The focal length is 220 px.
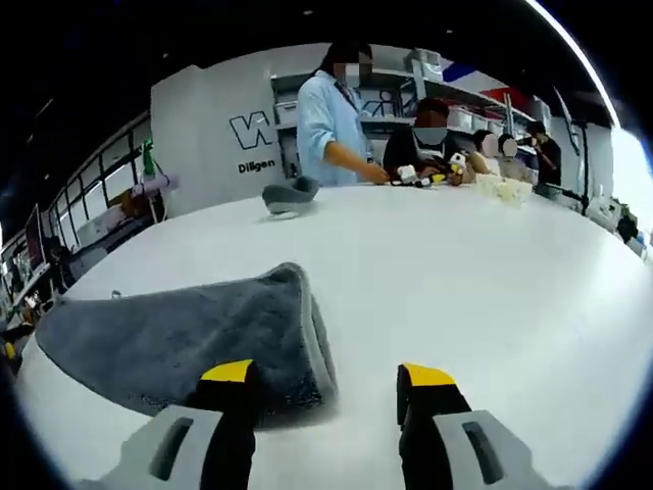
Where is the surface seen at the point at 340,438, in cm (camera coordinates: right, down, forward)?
(0.7, 10.4, 9.6)

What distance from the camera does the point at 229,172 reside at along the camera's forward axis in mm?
2247

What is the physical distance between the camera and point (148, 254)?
0.445 meters

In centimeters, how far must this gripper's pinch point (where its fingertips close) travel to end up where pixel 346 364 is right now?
2.8

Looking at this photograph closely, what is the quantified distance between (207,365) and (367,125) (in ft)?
8.967

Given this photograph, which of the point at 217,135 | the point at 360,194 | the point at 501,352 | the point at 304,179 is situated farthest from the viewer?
the point at 217,135

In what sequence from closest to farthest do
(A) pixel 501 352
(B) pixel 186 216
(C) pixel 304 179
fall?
(A) pixel 501 352
(C) pixel 304 179
(B) pixel 186 216

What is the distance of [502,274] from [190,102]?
3101 millimetres

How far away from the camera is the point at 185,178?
6.658 ft

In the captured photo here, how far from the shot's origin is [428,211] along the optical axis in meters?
0.463

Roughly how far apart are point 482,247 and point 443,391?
0.989 feet

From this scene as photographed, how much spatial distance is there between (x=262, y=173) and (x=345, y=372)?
2.634m

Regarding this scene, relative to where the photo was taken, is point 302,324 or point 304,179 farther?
point 304,179

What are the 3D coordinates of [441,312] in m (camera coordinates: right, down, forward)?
(0.107, 0.047, 0.180)

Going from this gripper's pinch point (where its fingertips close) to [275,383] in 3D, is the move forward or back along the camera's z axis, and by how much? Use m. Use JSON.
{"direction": "back", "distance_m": 0.025}

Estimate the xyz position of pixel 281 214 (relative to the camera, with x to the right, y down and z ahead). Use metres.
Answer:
(-0.126, -0.129, 0.559)

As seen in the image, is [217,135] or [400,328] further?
[217,135]

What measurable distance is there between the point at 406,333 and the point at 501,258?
217 mm

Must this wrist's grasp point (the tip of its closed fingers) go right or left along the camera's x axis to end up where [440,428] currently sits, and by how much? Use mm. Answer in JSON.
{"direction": "right", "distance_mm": 25}

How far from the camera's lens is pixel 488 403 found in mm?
91

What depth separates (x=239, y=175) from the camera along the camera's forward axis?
2306mm

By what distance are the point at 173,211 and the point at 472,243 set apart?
113.55 inches

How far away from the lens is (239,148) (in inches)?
85.52

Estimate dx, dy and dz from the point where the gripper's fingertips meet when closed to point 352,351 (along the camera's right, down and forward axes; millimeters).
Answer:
(8, 14, 30)

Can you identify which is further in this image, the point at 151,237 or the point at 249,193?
the point at 249,193

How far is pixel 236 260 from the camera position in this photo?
0.331 metres

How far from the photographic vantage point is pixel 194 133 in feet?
6.120
